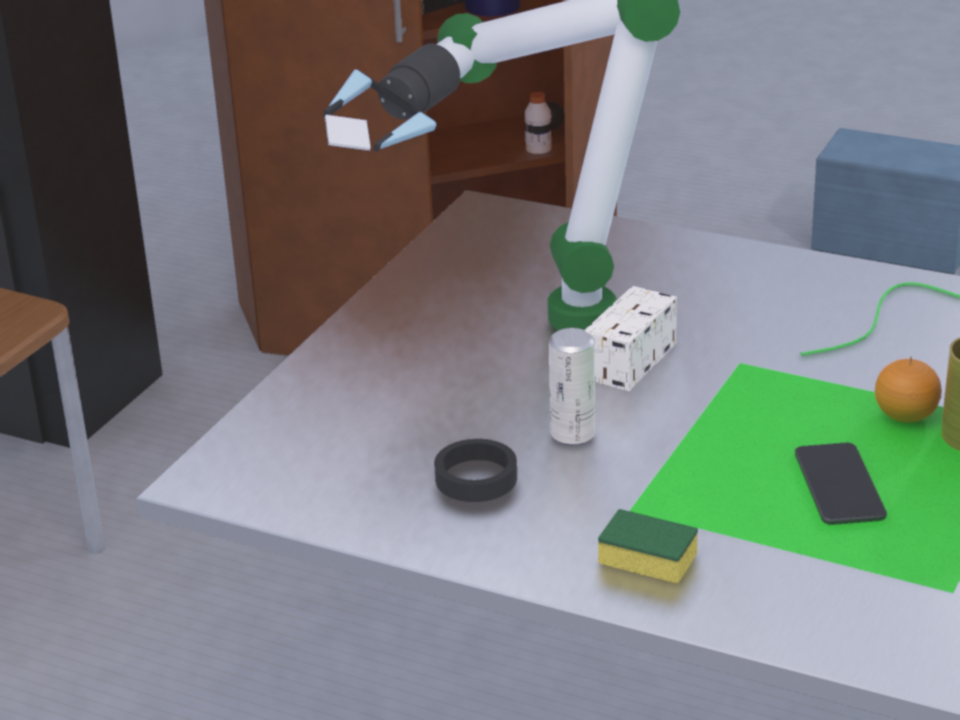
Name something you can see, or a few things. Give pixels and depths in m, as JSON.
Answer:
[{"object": "box", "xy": [633, 336], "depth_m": 2.353}, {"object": "can", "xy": [572, 386], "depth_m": 2.232}]

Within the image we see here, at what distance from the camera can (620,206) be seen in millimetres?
4276

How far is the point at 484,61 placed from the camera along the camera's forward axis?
2.50 meters

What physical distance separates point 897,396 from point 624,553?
16.73 inches

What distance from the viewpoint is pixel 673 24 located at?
2.31 metres

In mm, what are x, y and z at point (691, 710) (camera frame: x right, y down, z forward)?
(312, 516, 2830)

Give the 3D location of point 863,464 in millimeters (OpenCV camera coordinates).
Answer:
(440, 120, 2205)

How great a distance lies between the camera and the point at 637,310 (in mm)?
2409

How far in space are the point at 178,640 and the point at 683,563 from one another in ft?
3.98

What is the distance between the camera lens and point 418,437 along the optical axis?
2305mm

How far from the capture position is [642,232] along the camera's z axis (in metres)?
2.75

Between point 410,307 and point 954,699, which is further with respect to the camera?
point 410,307

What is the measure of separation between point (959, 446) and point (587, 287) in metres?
0.52

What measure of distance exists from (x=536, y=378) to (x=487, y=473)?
21.8cm

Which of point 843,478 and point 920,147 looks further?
point 920,147

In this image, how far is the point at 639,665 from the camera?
9.585 feet

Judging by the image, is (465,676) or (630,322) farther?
(465,676)

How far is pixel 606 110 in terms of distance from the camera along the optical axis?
2.37 metres
